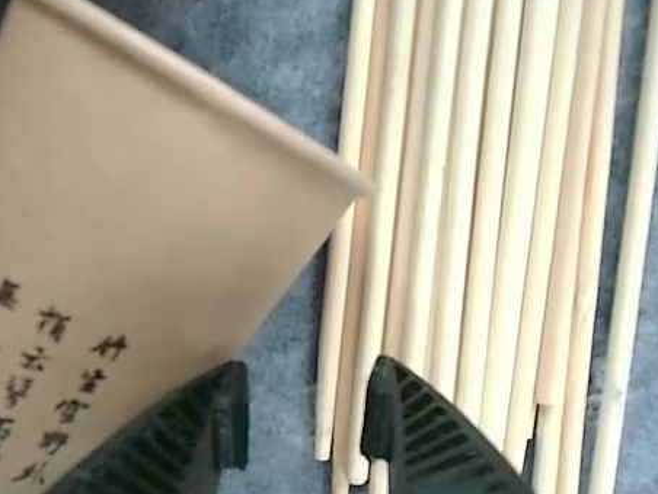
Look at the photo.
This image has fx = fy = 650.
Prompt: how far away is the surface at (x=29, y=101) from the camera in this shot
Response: 3.6 inches

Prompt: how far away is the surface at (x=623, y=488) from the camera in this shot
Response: 6.8 inches

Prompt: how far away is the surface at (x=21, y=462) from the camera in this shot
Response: 4.1 inches

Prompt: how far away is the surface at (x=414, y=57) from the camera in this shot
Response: 6.3 inches

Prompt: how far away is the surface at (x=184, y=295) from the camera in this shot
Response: 4.0 inches

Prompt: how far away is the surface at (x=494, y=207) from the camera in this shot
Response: 6.3 inches

